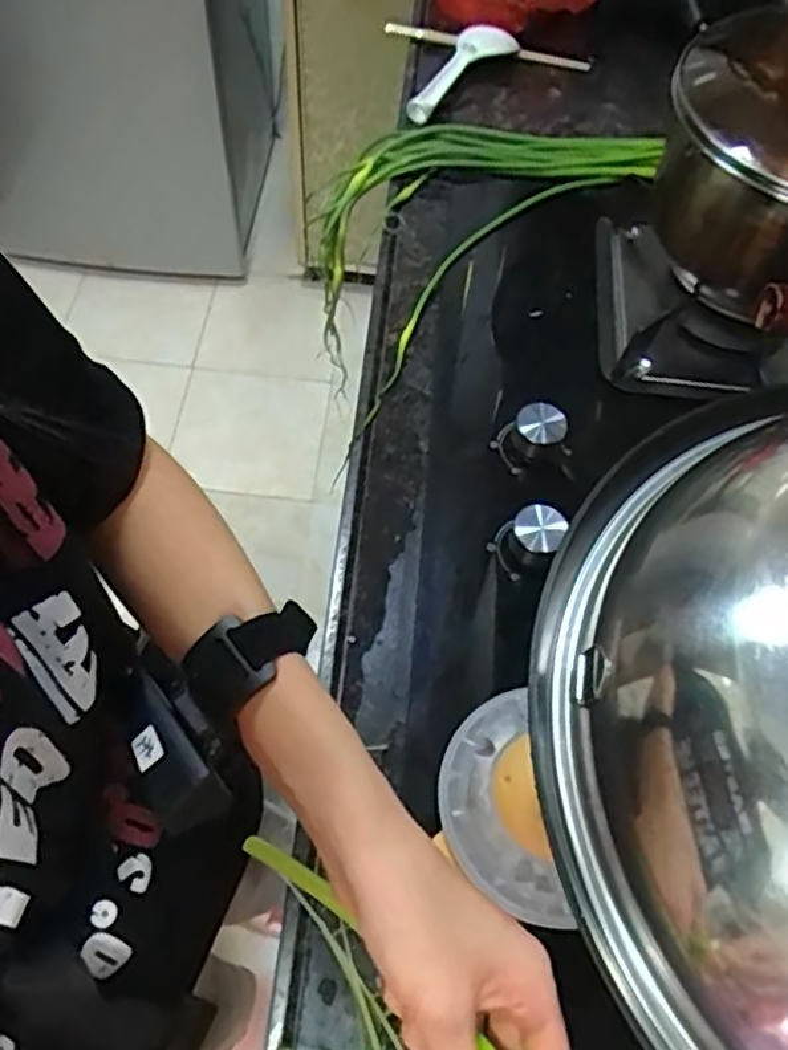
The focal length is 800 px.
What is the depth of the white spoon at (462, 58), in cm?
83.3
